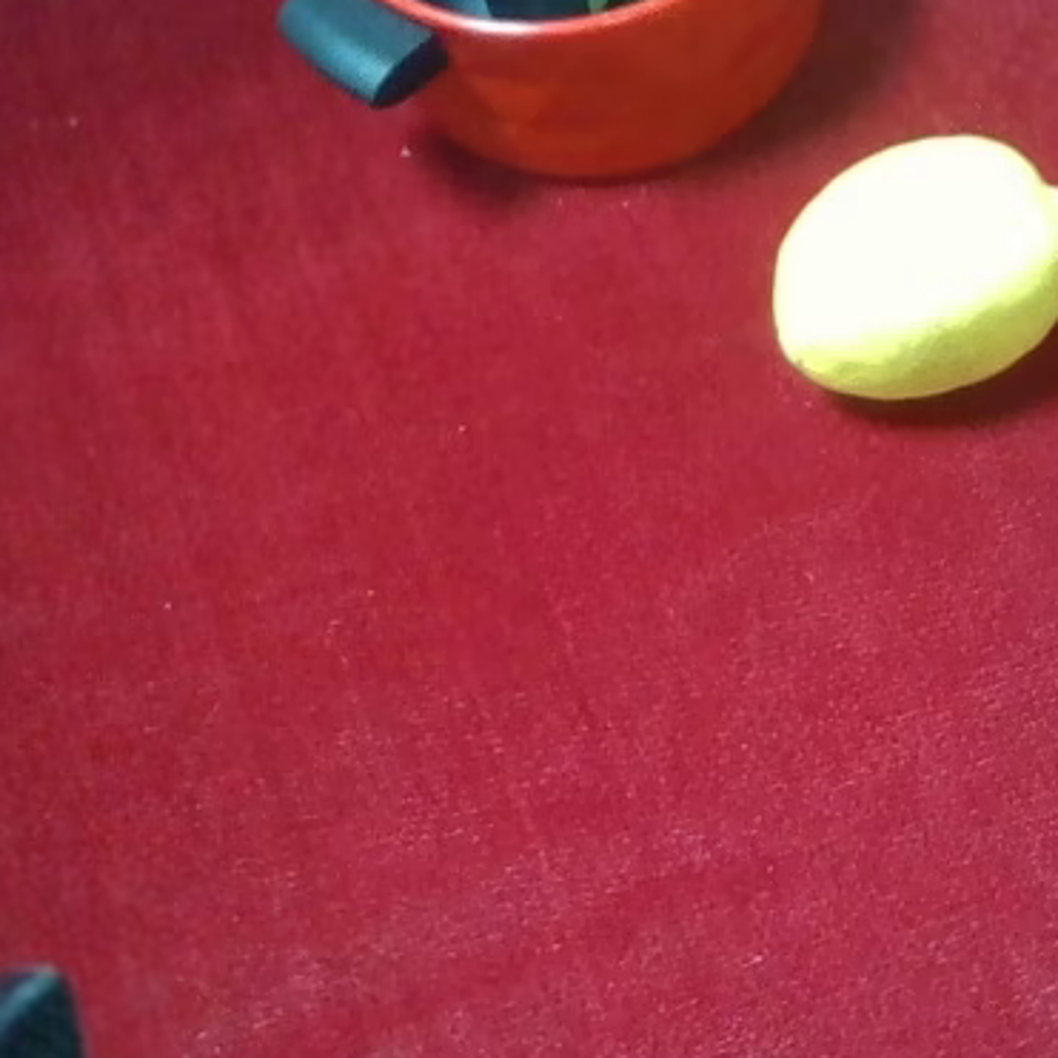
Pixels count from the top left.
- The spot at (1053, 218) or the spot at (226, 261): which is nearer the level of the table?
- the spot at (226, 261)
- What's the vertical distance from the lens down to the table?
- 41.7 cm
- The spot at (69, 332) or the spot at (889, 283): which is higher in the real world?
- the spot at (889, 283)
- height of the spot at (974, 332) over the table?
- 4.0 cm
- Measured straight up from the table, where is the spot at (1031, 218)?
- 5.1 cm
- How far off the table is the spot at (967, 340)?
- 3.8 cm
